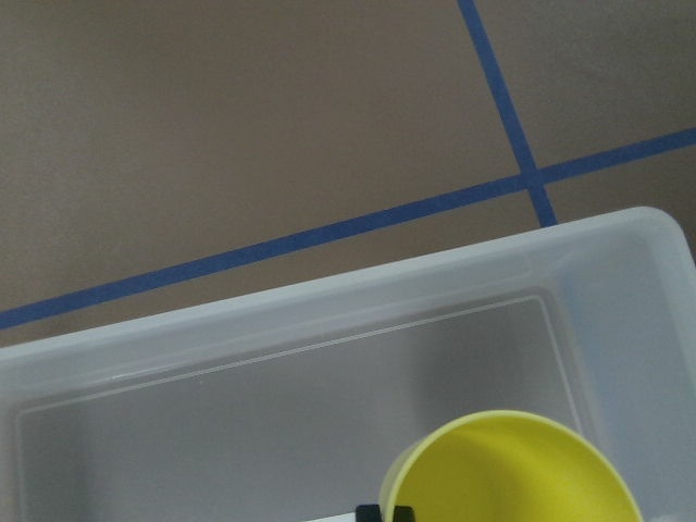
Between pixel 320,290 and pixel 58,431, the object deeper in the scene is pixel 58,431.
Out of pixel 116,183 and pixel 564,450, closest to the camera is pixel 564,450.
The segment joining pixel 320,290 and pixel 414,52 has a length of 0.20m.
Pixel 414,52 appears at a camera distance of 0.32m.
From the lens, pixel 543,433 is about 0.19m away.
Pixel 564,450 and pixel 613,447 are 0.08m apart.
The photo places pixel 613,447 at a depth of 0.25m.
